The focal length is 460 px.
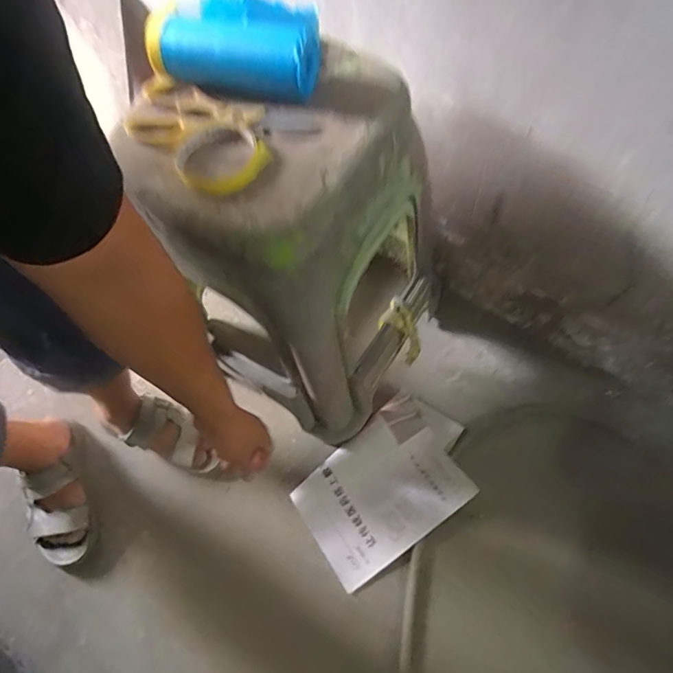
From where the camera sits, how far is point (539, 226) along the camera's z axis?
712 millimetres

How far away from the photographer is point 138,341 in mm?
396

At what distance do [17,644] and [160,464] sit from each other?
347 mm

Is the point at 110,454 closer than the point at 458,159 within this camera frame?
No

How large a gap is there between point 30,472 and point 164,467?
21.5cm

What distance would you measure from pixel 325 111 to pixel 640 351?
0.672 metres

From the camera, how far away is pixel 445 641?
760 millimetres

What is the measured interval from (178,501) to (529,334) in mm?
752

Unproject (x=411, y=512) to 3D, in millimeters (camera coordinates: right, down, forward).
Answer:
(130, 306, 792)

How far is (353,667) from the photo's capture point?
74.3 cm

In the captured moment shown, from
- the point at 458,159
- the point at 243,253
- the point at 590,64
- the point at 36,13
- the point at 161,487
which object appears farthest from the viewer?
the point at 161,487

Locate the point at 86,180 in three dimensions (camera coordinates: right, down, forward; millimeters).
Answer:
(-154, -97, 281)

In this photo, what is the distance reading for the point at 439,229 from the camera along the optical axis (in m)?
0.846

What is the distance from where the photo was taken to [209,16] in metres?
0.481

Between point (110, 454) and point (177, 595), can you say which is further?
point (110, 454)

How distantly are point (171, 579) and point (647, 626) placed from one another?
78.8cm

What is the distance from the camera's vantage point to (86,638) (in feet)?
2.418

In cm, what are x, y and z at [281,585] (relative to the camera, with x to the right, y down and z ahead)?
(-9.6, 43.6, 79.8)

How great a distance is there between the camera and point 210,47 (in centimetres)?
48.2

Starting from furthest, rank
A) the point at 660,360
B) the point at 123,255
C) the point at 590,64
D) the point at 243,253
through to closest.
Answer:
the point at 660,360
the point at 590,64
the point at 243,253
the point at 123,255

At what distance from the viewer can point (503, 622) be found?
76.5 centimetres

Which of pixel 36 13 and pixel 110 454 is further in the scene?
pixel 110 454

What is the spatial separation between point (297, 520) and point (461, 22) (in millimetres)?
788
